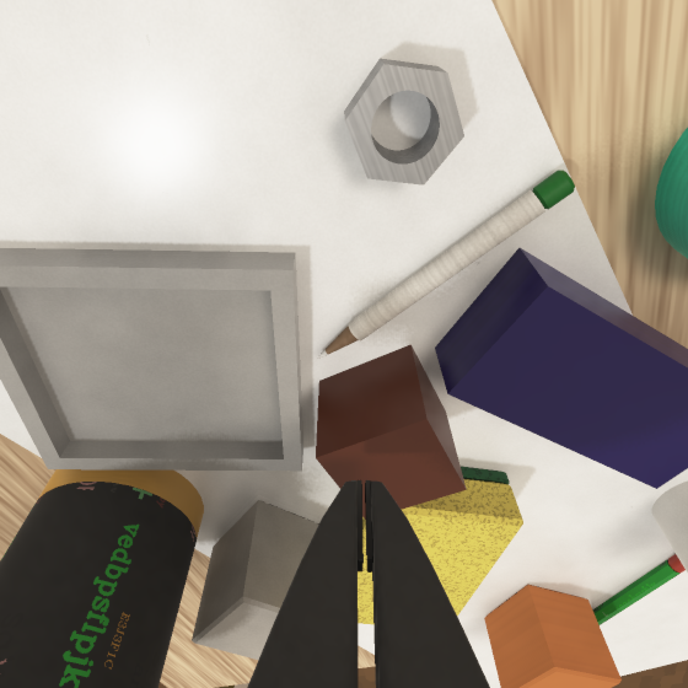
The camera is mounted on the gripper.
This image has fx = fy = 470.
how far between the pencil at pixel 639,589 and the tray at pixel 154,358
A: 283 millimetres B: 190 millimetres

A

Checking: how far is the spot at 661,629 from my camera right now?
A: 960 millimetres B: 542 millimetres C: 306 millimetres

C

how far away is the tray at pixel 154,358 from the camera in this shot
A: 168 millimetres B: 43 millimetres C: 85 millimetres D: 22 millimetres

A

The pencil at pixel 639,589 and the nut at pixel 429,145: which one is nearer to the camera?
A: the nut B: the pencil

A

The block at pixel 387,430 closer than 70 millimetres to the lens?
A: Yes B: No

B

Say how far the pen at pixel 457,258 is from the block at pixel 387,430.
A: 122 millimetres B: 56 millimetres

B

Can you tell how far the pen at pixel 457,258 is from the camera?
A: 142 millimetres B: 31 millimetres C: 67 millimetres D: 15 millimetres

A

